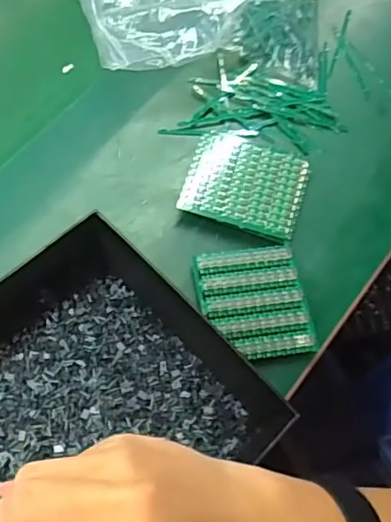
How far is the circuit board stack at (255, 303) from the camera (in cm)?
43.5
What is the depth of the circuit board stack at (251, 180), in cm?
47.9
